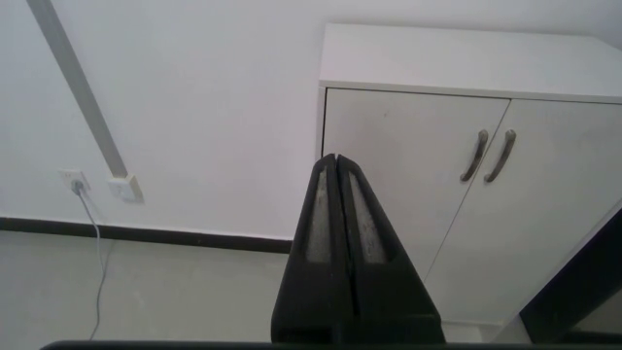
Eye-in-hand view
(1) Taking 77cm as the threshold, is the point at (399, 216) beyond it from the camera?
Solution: no
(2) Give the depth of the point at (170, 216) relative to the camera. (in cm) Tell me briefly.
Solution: From the viewpoint of this photo, the point at (170, 216) is 100.0cm away.
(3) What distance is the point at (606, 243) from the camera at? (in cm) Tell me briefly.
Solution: In camera coordinates, the point at (606, 243) has a depth of 67.0cm.
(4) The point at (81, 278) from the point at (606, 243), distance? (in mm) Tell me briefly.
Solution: From the point at (81, 278) to the point at (606, 243) it is 1393mm.
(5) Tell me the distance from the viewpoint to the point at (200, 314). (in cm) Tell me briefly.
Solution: From the lens, the point at (200, 314) is about 92.4cm away.
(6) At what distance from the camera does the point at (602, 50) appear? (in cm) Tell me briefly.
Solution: The depth of the point at (602, 50) is 54.4cm.
